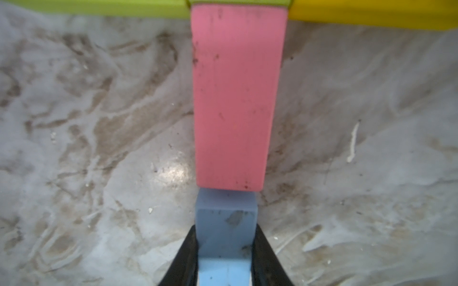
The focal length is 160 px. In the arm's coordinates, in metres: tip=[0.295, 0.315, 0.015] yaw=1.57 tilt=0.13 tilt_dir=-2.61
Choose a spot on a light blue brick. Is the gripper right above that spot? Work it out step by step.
Light blue brick: at (226, 222)
Where the gripper would land: (226, 233)
Gap right in the image: about 0.001 m
Gap up in the image: about 0.022 m
Image right, in the arm's axes = (cos(yaw), sin(yaw)) = (cos(1.57), sin(1.57)) = (0.001, 1.000)
Image up, in the arm's axes = (-sin(yaw), cos(yaw)) = (-1.000, 0.001)
Move = gap right * image right + gap up * image up = 0.001 * (0.001, 1.000) + 0.022 * (-1.000, 0.001) = (-0.022, 0.001) m
Target = tip + move = (0.295, 0.315) + (-0.022, 0.001) = (0.273, 0.316) m
Distance to move = sqrt((-0.022)^2 + 0.001^2) = 0.022 m
Lined up (within 0.02 m)? 0.022 >= 0.02, so no
